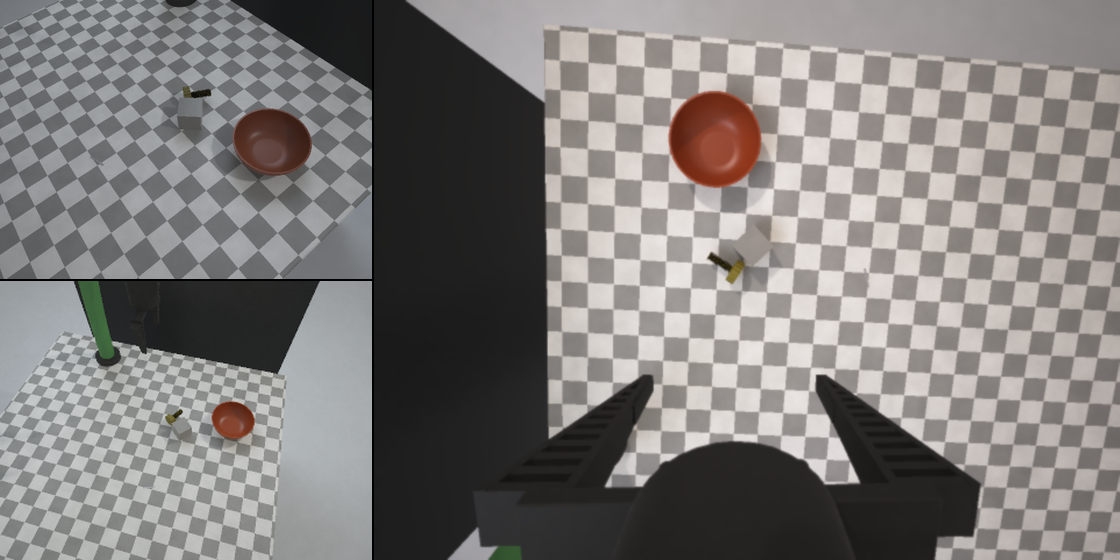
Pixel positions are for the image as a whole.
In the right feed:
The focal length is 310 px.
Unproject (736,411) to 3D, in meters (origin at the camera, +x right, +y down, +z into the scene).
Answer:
(-0.019, 0.224, 0.530)

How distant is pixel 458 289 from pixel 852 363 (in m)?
0.699

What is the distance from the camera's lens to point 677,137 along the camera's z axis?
454 mm

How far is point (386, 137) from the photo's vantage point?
427mm

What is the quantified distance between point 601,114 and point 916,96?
484 mm

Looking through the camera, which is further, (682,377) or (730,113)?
(682,377)

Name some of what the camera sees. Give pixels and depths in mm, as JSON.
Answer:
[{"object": "bolt", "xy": [726, 267], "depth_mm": 477}, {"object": "block", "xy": [753, 245], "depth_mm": 456}, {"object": "bowl", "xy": [714, 138], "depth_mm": 477}]

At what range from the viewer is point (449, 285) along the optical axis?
20.97 inches

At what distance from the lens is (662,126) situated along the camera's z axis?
1.563 feet

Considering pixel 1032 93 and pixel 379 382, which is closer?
pixel 379 382

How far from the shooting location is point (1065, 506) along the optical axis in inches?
22.35

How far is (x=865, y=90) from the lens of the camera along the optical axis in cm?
47.8

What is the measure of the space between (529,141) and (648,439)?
0.698 m

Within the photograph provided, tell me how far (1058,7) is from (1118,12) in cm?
25.9

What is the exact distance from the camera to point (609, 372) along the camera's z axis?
20.35 inches

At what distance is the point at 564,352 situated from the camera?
51.1 centimetres

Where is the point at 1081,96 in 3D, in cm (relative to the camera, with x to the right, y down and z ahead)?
(52.4, -28.8, 48.8)
